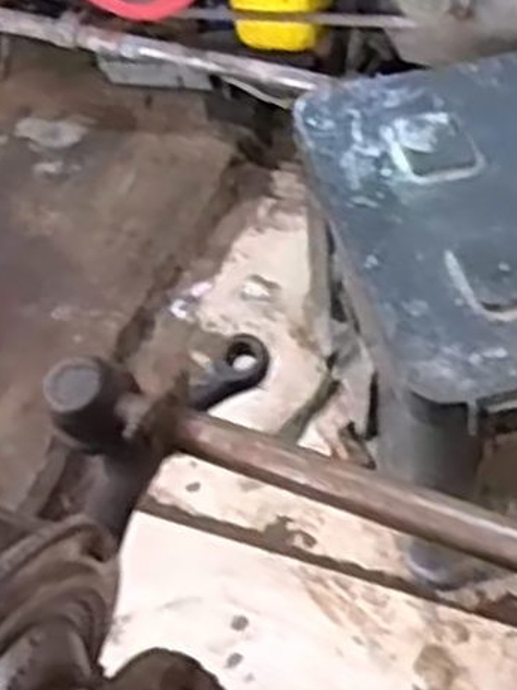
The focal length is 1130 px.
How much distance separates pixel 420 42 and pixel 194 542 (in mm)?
530

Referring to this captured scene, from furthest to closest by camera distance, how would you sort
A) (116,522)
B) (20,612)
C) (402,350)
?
(402,350) → (116,522) → (20,612)

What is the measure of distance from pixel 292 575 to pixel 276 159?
494mm

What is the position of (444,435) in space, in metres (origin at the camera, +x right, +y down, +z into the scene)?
(0.122, 0.058, 0.751)

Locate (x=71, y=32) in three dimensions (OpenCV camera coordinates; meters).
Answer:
(-0.201, -0.333, 1.179)

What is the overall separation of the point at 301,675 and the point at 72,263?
1.528 feet

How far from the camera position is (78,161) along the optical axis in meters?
1.219

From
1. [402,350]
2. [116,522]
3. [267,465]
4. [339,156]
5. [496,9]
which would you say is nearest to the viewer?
[267,465]

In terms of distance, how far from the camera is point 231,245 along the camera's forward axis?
113.1 centimetres

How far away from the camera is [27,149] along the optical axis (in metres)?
1.244

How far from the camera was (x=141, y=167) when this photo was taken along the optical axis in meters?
1.181

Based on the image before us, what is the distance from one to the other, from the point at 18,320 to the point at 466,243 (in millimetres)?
454

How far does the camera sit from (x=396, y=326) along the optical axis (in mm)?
759

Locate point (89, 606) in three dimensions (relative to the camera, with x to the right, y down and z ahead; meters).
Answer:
(-0.078, 0.119, 0.544)

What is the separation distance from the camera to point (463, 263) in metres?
0.793

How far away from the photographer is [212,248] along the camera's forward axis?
3.691ft

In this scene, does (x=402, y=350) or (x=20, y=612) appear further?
(x=402, y=350)

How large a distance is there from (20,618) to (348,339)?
1.867 ft

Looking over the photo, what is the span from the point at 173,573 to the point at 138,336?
0.245m

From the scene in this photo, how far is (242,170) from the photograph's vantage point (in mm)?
1188

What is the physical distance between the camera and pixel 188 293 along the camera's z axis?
109.3 cm

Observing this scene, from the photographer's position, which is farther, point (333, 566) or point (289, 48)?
point (289, 48)
